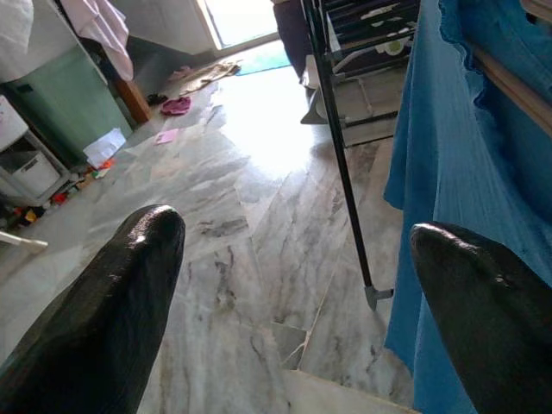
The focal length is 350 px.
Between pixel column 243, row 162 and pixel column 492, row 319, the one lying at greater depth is pixel column 243, row 162.
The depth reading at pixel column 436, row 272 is 9cm.
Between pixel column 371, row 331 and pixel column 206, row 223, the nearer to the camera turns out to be pixel column 371, row 331.
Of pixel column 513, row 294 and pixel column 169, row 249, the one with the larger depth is pixel column 169, row 249.
